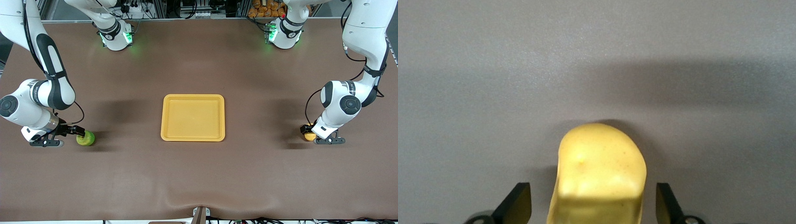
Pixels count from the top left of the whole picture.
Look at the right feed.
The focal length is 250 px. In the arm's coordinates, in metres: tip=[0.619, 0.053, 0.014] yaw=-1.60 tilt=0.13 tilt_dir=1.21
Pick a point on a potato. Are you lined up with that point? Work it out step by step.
Potato: at (596, 192)
Where the gripper would land: (593, 202)
Gap right in the picture ≈ 0.008 m
Gap up in the picture ≈ 0.020 m
Picture right, in the arm's axes = (cos(yaw), sin(yaw)) = (cos(-1.60), sin(-1.60)) = (-0.029, -1.000)
Picture up, in the arm's axes = (-sin(yaw), cos(yaw)) = (1.000, -0.029)
Move = gap right × picture right + gap up × picture up = 0.008 × (-0.029, -1.000) + 0.020 × (1.000, -0.029) = (0.020, -0.009) m
Target = tip + move = (0.619, 0.053) + (0.020, -0.009) = (0.639, 0.044) m
Length of the move = √(0.020² + (-0.009)²) = 0.022 m
Lined up (within 0.02 m)? 0.022 ≥ 0.02, so no
